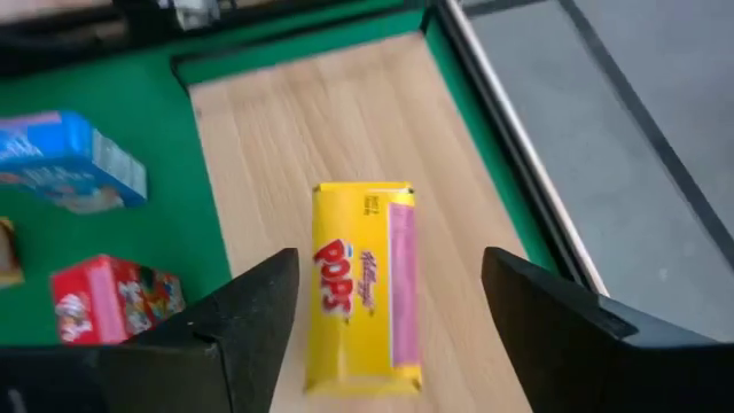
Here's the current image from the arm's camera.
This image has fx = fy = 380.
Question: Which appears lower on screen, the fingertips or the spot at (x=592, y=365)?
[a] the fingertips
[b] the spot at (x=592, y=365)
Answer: [b]

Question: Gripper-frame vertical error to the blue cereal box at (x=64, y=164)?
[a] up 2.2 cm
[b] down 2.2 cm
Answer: [b]

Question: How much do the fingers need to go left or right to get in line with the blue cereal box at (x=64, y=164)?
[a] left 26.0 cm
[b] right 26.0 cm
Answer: [a]

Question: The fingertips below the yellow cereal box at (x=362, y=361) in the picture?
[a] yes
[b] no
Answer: [b]

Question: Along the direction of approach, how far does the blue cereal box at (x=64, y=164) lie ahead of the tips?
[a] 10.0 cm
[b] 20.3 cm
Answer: [b]

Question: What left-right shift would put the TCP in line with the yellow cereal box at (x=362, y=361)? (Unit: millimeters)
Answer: Left 11 mm.

